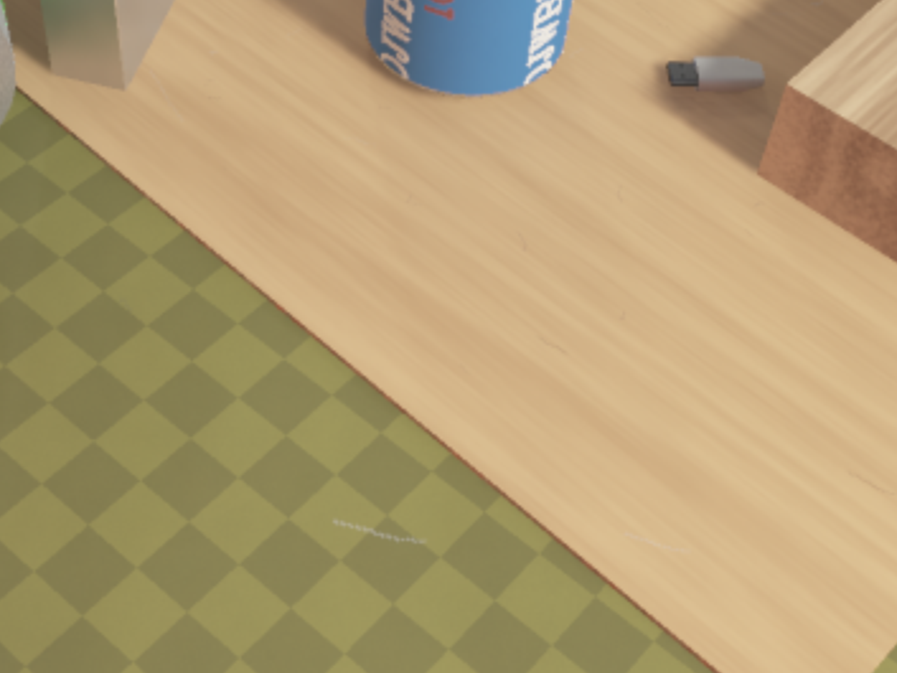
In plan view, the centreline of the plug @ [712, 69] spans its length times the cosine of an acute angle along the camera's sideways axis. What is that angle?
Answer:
about 3°
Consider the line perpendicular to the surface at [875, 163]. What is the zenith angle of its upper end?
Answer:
about 90°
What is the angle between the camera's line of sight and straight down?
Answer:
about 37°
